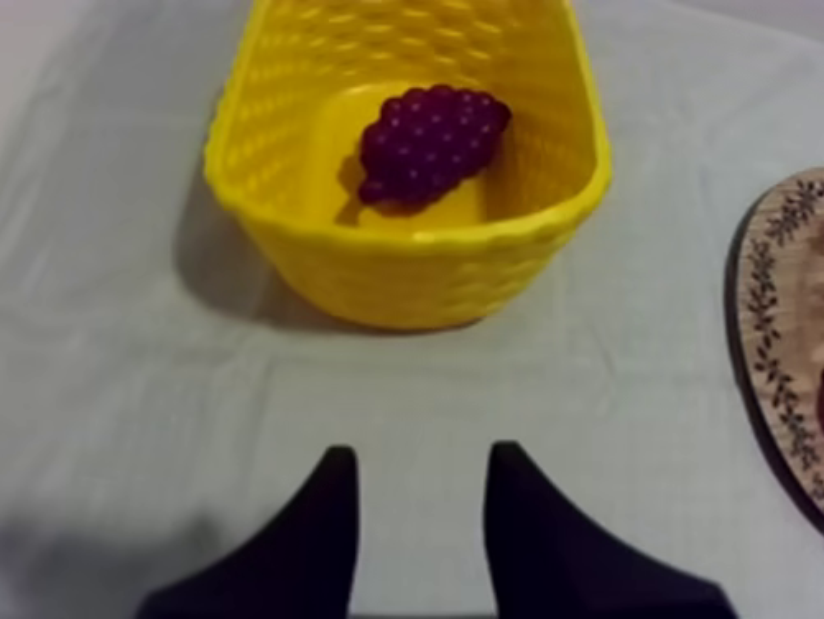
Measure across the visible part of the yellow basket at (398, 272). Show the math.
Real size ≈ 18.3 cm
Edges: (204, 165), (611, 165)
Apparent size = 611 − 204 = 407 px
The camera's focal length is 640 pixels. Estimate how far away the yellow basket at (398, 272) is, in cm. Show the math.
Depth = focal length × real size ÷ apparent size = 640 × 18.3 ÷ 407 = 28.8 cm
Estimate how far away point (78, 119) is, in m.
0.443
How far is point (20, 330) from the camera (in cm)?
35.5
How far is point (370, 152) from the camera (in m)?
0.365
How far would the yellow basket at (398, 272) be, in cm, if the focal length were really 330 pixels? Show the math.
Depth = focal length × real size ÷ apparent size = 330 × 18.3 ÷ 407 = 14.8 cm
